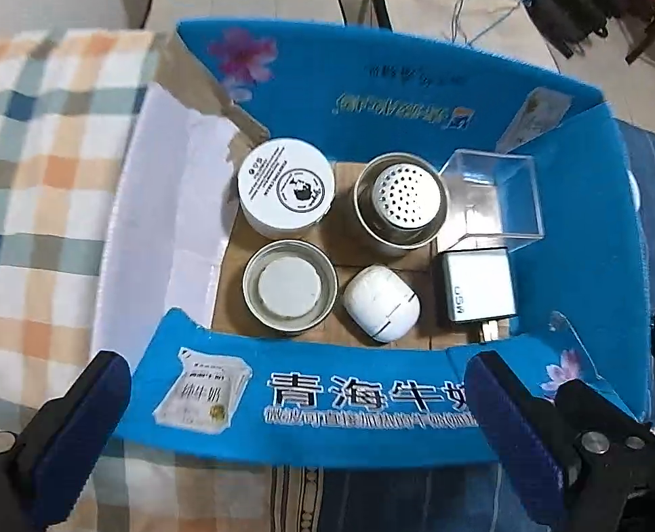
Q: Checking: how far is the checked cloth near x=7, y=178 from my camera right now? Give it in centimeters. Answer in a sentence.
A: The camera sees the checked cloth near x=7, y=178 at a depth of 28.2cm.
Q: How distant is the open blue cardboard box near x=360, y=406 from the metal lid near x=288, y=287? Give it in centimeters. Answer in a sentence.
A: The segment joining the metal lid near x=288, y=287 and the open blue cardboard box near x=360, y=406 has a length of 9.2cm.
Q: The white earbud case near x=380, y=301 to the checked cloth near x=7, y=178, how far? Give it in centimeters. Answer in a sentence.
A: The segment joining the white earbud case near x=380, y=301 and the checked cloth near x=7, y=178 has a length of 33.0cm.
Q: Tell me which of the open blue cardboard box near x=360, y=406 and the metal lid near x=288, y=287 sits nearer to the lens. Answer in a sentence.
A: Of the metal lid near x=288, y=287 and the open blue cardboard box near x=360, y=406, the one nearer the lens is the open blue cardboard box.
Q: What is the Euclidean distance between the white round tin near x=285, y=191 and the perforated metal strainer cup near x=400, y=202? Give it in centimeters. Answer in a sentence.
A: In the real scene, the white round tin near x=285, y=191 and the perforated metal strainer cup near x=400, y=202 are separated by 7.6cm, point to point.
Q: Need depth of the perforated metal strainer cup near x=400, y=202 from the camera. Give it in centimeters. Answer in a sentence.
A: The perforated metal strainer cup near x=400, y=202 lies at roughly 26.6cm from the camera.
